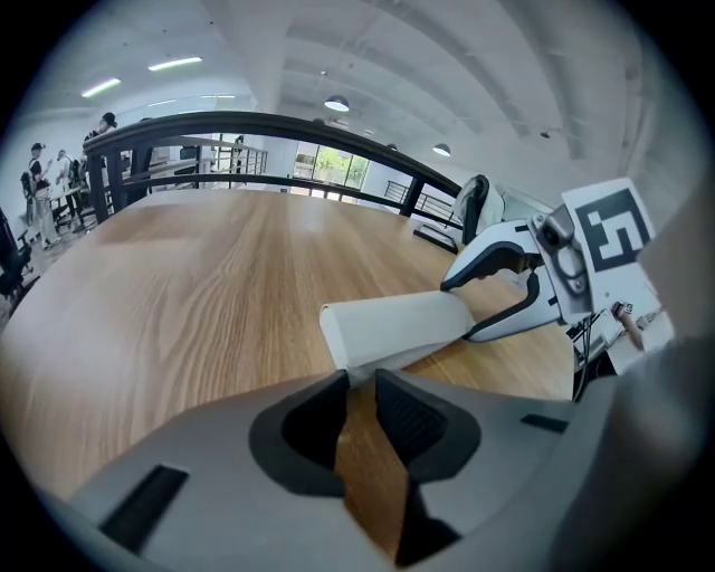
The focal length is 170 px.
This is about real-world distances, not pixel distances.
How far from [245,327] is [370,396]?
107 millimetres

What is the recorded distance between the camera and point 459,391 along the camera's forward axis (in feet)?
0.203

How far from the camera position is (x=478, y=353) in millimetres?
161

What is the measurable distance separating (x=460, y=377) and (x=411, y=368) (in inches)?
2.07

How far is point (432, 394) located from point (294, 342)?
0.101m

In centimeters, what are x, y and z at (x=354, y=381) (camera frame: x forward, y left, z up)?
(10.8, 0.1, -6.6)

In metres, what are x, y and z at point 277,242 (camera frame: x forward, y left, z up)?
(0.231, 0.116, 0.063)

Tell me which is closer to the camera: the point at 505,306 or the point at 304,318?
the point at 304,318

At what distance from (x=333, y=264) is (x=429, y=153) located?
20.407 ft

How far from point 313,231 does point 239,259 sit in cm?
15.0

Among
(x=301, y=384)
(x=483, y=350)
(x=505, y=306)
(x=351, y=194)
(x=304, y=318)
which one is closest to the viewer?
(x=301, y=384)

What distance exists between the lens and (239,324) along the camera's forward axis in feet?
0.386

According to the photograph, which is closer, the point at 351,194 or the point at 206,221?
the point at 206,221

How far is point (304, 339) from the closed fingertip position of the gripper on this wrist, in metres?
0.053

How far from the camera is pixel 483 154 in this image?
3.189 m

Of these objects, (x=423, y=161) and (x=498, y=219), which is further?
(x=423, y=161)

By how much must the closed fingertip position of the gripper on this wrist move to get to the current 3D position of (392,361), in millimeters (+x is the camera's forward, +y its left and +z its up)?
(10, -19, -4)

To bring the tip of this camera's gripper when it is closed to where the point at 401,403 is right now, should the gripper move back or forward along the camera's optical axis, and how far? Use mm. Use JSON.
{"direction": "back", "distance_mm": 37}

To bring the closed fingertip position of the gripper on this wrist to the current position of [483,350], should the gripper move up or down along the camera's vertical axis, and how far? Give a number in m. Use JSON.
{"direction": "down", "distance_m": 0.024}

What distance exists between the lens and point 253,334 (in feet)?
0.379

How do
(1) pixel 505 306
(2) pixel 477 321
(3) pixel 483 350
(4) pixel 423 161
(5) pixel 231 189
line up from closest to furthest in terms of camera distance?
(3) pixel 483 350
(2) pixel 477 321
(1) pixel 505 306
(5) pixel 231 189
(4) pixel 423 161

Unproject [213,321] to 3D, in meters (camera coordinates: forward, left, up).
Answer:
(0.111, 0.115, -0.028)

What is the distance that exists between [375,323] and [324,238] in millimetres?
206

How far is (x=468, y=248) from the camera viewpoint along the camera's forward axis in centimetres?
16.2

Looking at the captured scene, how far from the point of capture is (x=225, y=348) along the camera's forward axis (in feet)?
0.326

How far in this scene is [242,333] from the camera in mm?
113

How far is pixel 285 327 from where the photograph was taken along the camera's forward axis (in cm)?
12.9
